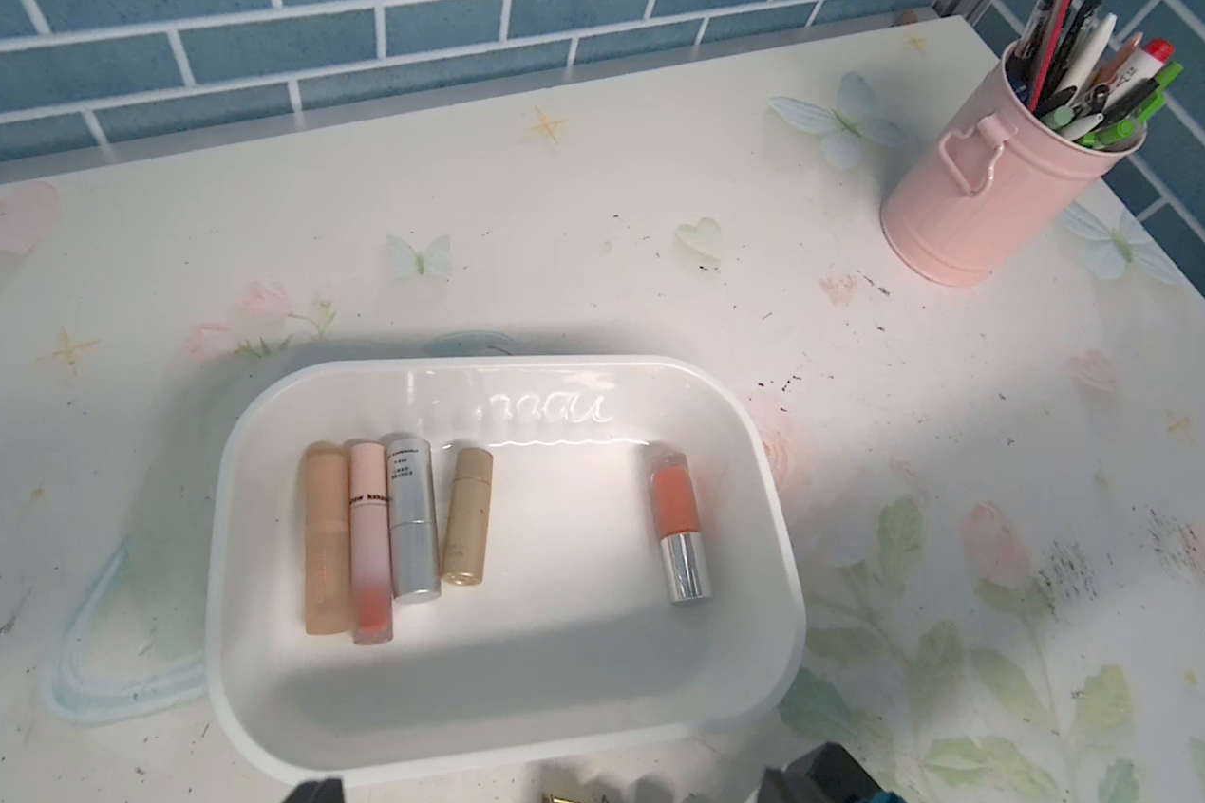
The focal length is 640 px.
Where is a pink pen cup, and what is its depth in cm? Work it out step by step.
Pixel: (1002, 175)
Edge pixels: (943, 133), (1051, 220)
Apparent size = √((1051 - 943)² + (220 - 133)²) = 139 px
True size ≈ 8.5 cm
Distance = focal length × true size / apparent size = 640 × 8.5 / 139 = 39.1 cm
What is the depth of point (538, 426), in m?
0.354
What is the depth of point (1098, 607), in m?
0.383
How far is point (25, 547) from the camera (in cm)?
30.0
